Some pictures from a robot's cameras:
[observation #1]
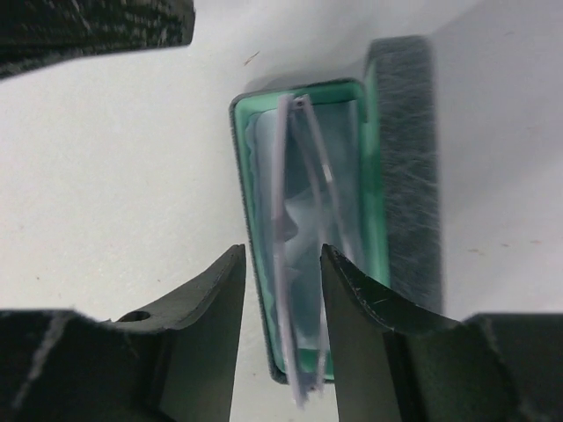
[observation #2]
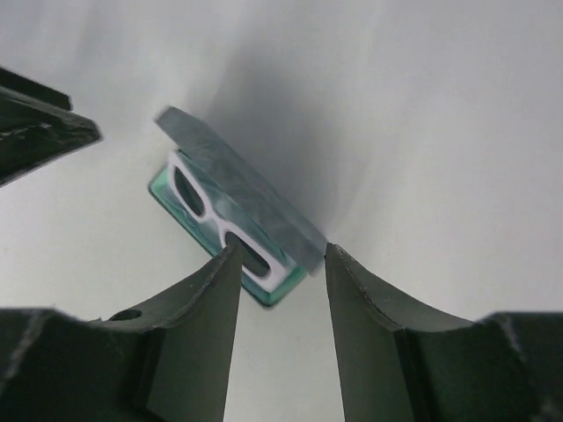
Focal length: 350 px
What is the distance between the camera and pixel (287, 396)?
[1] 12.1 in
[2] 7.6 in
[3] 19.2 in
[1] 12.1 in
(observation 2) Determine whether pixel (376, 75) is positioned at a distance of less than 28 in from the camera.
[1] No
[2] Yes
[2] Yes
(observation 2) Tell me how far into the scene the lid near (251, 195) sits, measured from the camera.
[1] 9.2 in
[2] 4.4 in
[1] 9.2 in
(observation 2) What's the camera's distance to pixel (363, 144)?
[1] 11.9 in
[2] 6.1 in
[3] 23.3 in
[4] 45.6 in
[1] 11.9 in
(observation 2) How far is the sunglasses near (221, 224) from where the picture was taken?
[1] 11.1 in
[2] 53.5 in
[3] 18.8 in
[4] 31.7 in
[1] 11.1 in
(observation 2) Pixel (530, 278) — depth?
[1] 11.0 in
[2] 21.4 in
[1] 11.0 in
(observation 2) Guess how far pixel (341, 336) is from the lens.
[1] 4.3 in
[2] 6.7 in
[1] 4.3 in
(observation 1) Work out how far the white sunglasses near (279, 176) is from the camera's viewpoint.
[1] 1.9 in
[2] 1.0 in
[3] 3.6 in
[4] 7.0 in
[4] 7.0 in
